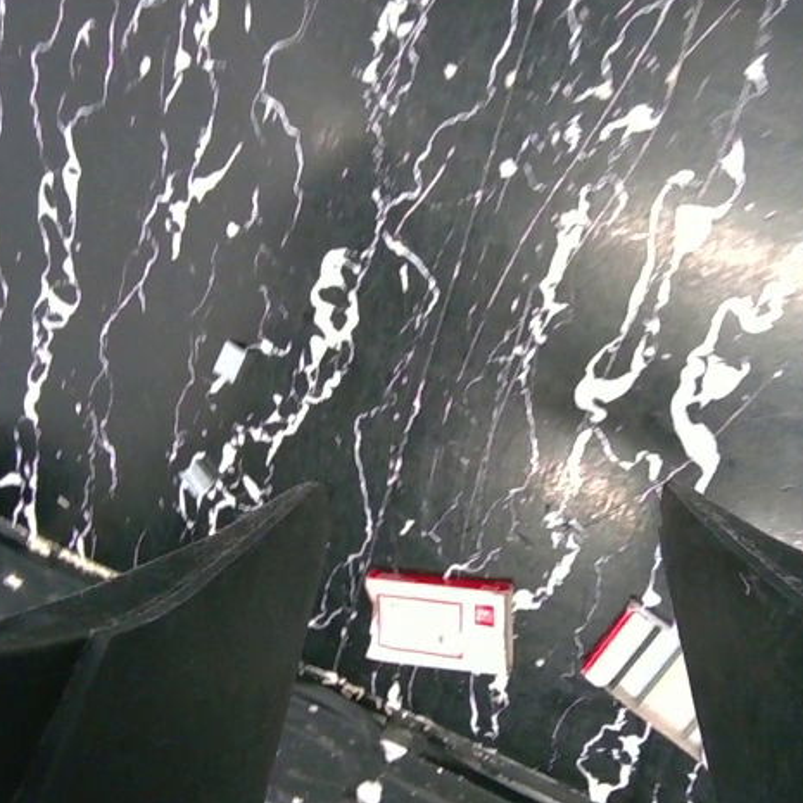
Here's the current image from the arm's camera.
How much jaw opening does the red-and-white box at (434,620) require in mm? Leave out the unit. 43
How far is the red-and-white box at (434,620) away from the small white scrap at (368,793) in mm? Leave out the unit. 114
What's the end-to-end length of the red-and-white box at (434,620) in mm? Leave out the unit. 66
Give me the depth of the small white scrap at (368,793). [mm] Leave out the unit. 344
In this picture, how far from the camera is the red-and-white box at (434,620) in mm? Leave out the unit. 306
